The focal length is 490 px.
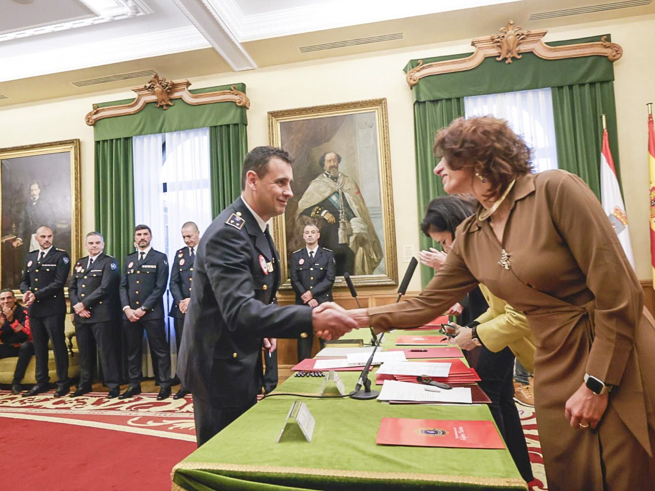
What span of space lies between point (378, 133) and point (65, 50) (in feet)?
13.3

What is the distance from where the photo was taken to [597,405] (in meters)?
1.25

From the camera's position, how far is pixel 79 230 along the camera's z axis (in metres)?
6.51

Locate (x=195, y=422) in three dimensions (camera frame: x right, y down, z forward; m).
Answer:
(-0.47, 0.62, 1.72)

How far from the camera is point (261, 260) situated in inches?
71.2

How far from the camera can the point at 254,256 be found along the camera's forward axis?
70.3 inches

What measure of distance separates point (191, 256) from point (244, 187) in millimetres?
3918

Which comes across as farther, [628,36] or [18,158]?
[18,158]

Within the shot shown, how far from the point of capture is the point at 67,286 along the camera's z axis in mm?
6315

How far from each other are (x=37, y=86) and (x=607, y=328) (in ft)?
23.8

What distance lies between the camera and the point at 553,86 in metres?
5.48

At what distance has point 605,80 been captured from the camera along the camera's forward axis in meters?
5.39

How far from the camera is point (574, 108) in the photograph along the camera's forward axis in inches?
215

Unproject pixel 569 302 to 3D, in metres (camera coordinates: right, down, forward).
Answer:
(0.65, 0.15, 1.35)

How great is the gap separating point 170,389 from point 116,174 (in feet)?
9.73

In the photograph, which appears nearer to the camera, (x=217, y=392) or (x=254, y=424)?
(x=254, y=424)

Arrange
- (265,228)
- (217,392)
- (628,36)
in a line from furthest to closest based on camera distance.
(628,36), (265,228), (217,392)

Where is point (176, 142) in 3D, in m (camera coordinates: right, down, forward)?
(-1.97, -1.35, 6.36)

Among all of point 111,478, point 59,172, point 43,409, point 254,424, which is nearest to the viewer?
point 254,424

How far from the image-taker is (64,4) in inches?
198

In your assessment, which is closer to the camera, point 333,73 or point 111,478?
point 111,478

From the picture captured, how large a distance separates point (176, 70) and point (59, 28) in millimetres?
1348

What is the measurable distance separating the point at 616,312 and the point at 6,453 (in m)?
3.96
